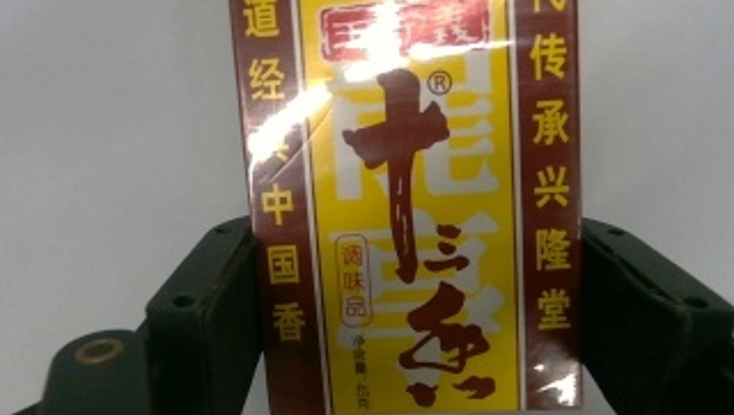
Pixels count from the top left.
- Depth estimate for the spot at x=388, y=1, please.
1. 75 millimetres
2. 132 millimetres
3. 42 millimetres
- 1.
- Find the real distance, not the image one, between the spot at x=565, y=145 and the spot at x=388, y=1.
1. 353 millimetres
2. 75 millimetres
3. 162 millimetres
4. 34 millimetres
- 4.
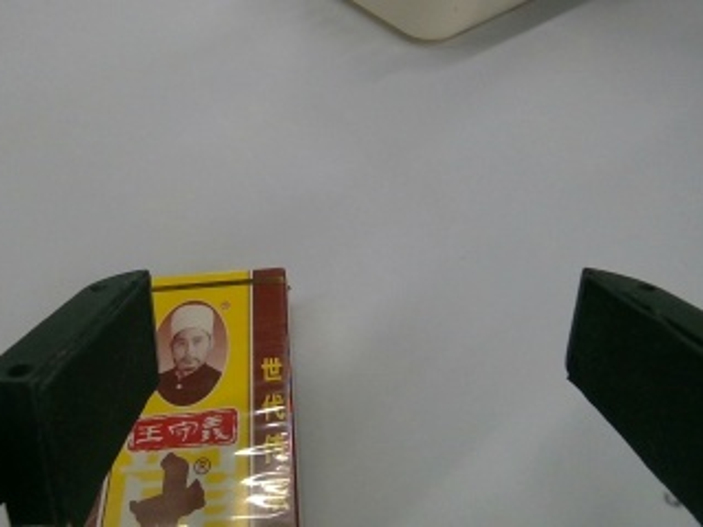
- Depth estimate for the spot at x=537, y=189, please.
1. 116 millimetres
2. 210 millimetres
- 2.
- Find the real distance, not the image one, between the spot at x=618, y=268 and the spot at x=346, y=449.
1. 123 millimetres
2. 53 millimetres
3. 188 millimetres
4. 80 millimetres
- 1.
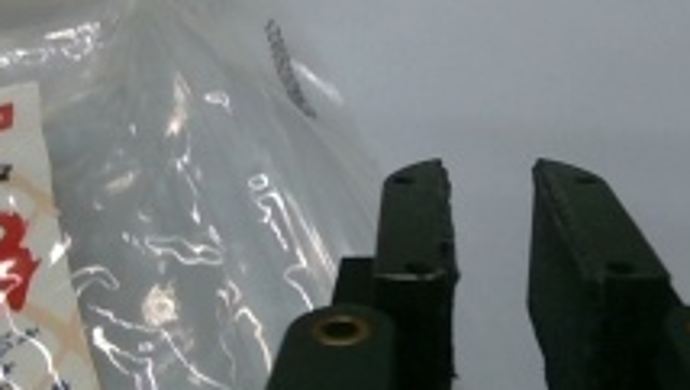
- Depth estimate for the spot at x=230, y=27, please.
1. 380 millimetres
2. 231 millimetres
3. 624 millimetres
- 2.
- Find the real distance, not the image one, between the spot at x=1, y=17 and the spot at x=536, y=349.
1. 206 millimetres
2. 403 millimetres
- 1.
